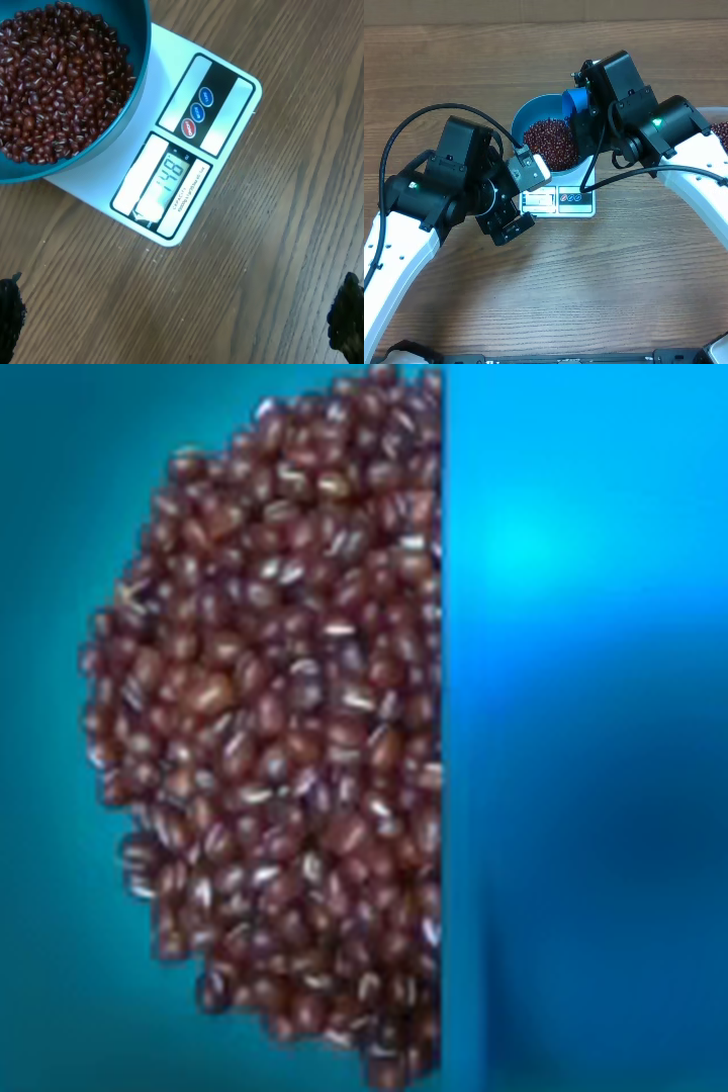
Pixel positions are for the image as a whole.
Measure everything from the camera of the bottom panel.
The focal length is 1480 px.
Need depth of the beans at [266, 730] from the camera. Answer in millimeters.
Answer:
Its depth is about 255 millimeters.
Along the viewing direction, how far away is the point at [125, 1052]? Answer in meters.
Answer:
0.240 meters from the camera.
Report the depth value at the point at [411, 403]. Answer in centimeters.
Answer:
I'd estimate 26.4 centimeters.
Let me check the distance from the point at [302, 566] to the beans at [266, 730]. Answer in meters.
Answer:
Looks like 0.029 meters.
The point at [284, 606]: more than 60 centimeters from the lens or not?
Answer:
Nope
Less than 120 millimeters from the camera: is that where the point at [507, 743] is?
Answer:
Yep
